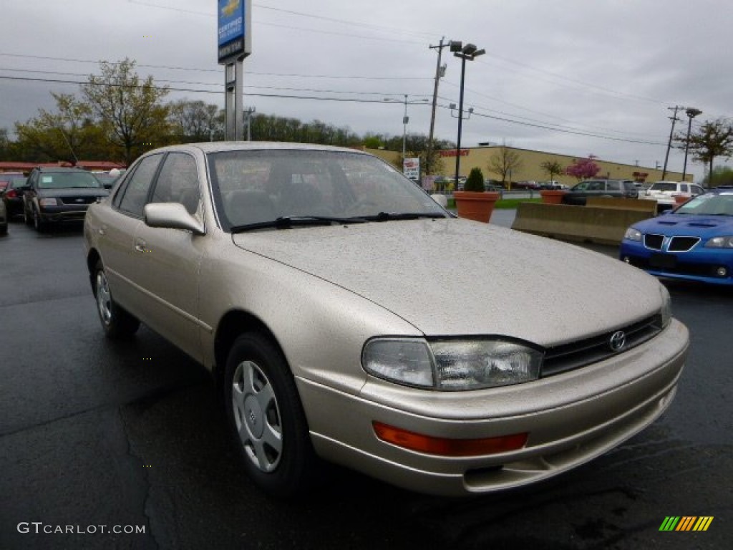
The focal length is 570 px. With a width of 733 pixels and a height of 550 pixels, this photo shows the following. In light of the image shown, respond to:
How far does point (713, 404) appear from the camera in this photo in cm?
346

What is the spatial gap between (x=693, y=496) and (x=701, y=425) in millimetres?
855

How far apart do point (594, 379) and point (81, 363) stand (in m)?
3.64

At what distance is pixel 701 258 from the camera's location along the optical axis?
6773mm

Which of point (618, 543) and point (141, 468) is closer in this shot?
point (618, 543)

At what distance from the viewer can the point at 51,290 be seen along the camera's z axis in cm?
689

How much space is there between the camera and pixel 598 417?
2.05m

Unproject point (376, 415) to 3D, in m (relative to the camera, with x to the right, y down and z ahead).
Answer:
(0.03, 0.46, 1.87)

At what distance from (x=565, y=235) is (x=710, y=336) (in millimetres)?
8102

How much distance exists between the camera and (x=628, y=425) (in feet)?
7.50

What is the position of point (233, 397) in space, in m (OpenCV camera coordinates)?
(-0.61, 0.56, 2.62)

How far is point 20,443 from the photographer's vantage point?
2.94 m

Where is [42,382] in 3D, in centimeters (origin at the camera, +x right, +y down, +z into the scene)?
(-218, 72, 381)

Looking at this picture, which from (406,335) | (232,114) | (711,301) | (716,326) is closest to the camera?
(406,335)

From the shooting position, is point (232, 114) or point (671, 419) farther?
point (232, 114)

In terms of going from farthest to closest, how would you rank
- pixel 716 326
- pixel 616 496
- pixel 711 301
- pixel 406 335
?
pixel 711 301, pixel 716 326, pixel 616 496, pixel 406 335

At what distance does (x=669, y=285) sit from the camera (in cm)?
758

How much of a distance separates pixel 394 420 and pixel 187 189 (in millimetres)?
2124

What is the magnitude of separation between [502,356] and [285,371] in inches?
32.7

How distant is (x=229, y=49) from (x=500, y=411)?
1666cm

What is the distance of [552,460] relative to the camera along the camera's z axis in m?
2.03

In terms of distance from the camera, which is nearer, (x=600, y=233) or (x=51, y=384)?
(x=51, y=384)

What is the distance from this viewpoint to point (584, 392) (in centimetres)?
198
